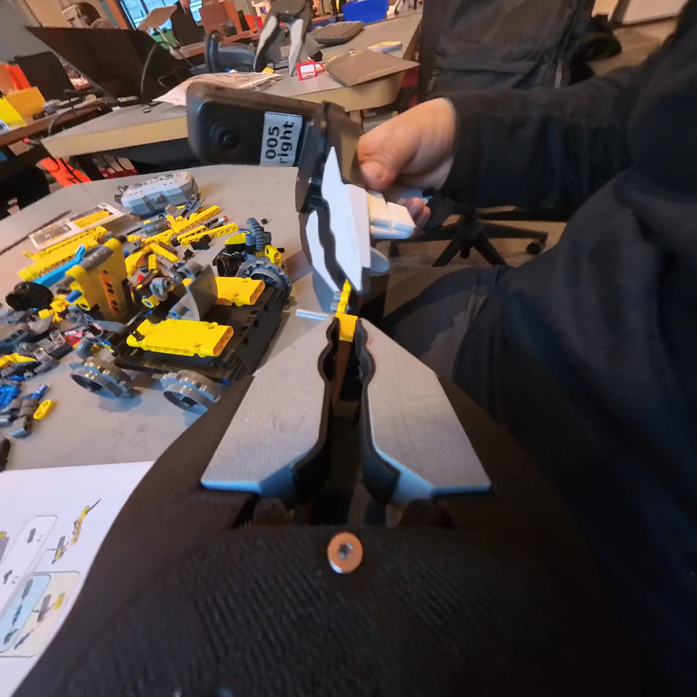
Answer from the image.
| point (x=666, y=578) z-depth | 10.1 centimeters. |
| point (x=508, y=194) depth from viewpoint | 26.9 centimeters. |
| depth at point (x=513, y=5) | 66.0 centimeters. |
